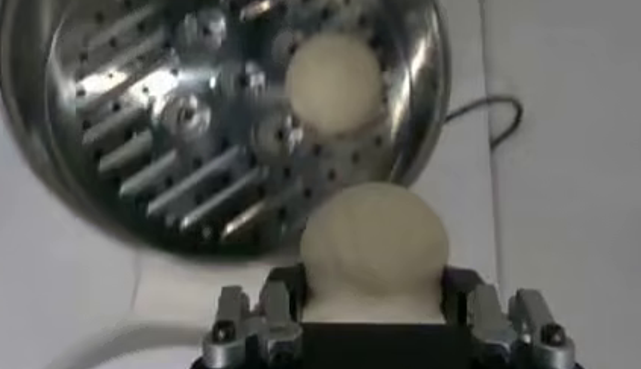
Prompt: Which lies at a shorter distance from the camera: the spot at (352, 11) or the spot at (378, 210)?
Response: spot at (378, 210)

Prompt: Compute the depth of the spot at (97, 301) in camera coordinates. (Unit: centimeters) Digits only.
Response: 49.0

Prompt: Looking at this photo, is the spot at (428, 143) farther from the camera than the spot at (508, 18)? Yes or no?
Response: No.

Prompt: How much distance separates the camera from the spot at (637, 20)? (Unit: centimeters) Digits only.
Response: 67.1

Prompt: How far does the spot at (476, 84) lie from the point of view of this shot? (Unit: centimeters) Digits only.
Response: 60.8

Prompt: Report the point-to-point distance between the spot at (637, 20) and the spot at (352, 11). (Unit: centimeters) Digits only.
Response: 52.2

